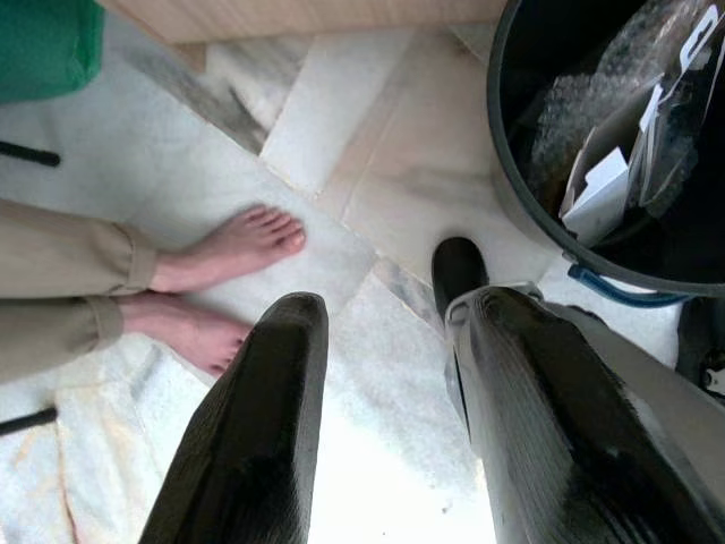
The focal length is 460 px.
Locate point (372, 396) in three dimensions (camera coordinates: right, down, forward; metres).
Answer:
(0.004, 0.181, 0.653)

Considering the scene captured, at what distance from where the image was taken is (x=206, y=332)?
0.668 m

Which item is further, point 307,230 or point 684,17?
point 307,230

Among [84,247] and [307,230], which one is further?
[307,230]

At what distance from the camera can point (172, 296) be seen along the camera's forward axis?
2.232 ft

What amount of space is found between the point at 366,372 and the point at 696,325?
0.429 meters

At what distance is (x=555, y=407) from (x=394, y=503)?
2.181 feet

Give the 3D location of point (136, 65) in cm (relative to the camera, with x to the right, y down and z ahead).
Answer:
(-37.0, -32.3, 72.8)

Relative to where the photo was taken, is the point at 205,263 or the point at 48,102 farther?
the point at 48,102

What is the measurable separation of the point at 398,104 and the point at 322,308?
1.987 ft

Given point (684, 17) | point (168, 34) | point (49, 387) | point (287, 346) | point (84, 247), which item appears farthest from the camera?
point (49, 387)

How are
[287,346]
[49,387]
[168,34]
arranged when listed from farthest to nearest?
[49,387] → [168,34] → [287,346]

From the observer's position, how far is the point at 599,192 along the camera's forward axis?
362 millimetres

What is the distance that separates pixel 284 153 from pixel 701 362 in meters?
0.621

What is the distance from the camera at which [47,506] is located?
30.66 inches

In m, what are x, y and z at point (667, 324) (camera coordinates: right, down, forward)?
(0.381, 0.072, 0.587)

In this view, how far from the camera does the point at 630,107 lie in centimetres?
34.8

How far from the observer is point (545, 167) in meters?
0.380

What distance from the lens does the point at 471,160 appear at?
0.635 m

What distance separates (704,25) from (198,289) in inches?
24.85

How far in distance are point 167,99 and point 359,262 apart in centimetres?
40.2

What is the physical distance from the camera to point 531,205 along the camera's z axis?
34.9 cm

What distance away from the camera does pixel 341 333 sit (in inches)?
26.20
